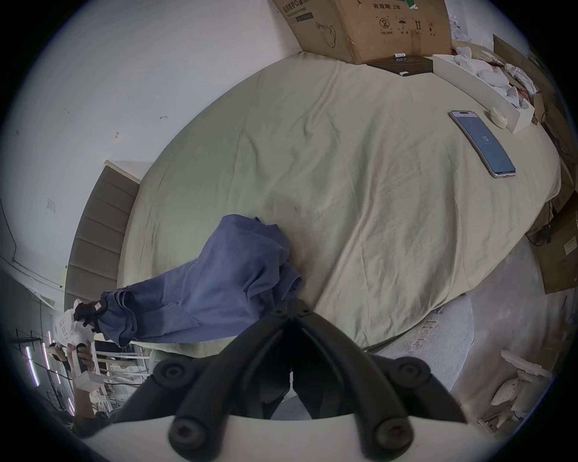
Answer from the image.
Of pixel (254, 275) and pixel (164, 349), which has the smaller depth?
pixel (254, 275)
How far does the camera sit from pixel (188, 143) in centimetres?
61.7
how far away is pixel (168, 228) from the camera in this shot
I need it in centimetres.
40.8
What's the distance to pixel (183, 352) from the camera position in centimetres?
24.7
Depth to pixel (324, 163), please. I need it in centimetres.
24.9
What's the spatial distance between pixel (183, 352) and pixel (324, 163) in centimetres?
44.4
